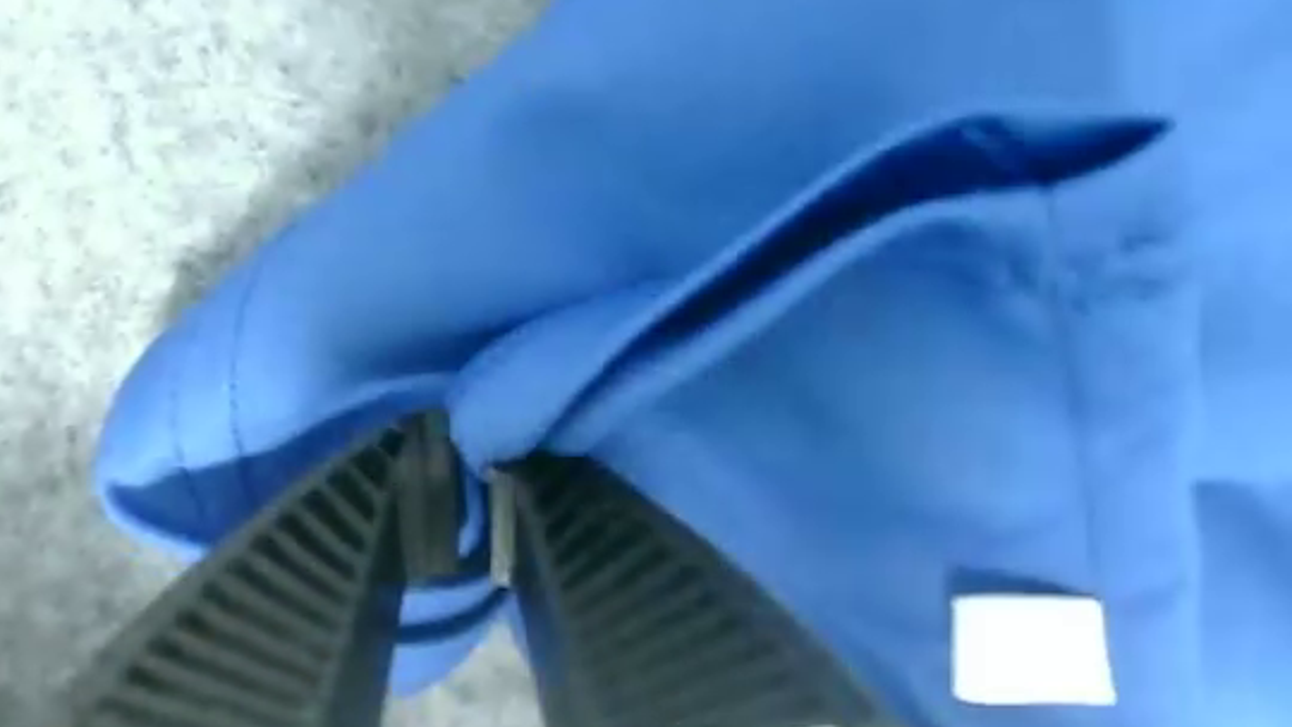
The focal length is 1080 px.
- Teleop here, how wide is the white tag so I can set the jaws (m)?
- 0.020 m
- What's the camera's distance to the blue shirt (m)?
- 0.124 m
